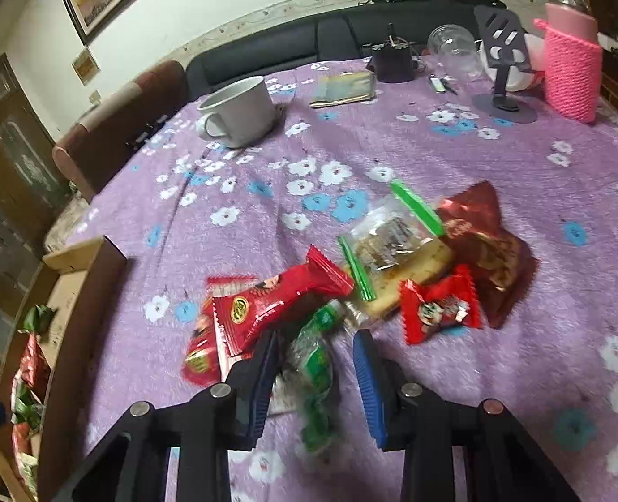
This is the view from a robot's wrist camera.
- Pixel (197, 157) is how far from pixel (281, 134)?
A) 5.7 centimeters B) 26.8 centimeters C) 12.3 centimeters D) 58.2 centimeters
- C) 12.3 centimeters
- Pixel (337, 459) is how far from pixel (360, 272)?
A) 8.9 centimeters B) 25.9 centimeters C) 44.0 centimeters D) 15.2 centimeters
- A) 8.9 centimeters
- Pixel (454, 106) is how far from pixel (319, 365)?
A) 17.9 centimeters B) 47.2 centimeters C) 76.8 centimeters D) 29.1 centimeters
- D) 29.1 centimeters
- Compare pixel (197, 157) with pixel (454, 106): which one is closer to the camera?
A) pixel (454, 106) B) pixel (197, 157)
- A) pixel (454, 106)
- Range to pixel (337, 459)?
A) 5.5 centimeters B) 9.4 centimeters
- B) 9.4 centimeters
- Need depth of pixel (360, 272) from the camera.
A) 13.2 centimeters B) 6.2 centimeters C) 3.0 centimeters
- A) 13.2 centimeters
